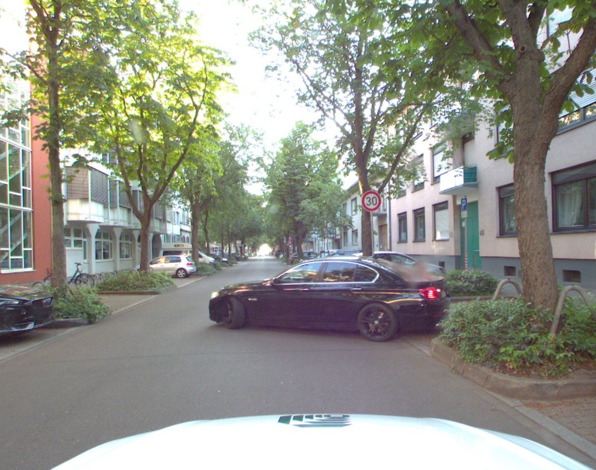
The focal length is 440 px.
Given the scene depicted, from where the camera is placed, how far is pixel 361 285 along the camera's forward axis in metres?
7.63

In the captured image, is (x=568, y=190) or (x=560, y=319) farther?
(x=568, y=190)

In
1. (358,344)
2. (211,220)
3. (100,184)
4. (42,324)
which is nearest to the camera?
(358,344)

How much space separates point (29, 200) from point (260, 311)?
17.8 m

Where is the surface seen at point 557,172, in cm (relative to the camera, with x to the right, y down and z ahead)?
(809, -190, 1345)

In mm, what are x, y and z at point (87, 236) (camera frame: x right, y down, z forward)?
(-13021, 134, 27519)

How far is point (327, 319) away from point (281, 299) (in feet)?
3.18

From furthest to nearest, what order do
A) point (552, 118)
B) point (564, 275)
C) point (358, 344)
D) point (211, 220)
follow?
point (211, 220), point (564, 275), point (358, 344), point (552, 118)

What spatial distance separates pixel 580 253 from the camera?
1237cm

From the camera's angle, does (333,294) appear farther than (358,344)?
Yes

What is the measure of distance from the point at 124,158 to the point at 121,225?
12332 millimetres

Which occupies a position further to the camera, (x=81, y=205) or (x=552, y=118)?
(x=81, y=205)

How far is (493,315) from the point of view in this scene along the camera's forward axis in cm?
568

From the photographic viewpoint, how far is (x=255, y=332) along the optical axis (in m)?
8.26

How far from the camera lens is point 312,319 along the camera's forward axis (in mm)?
7966

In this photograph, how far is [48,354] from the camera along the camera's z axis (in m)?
7.12

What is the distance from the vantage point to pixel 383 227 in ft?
116

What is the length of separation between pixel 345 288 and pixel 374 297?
1.77 feet

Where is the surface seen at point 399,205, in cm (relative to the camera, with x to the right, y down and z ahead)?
(689, -197, 2935)

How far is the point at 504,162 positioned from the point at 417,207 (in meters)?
9.76

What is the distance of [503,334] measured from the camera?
5.05m

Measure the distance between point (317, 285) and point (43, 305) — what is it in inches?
210

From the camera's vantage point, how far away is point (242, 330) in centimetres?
843
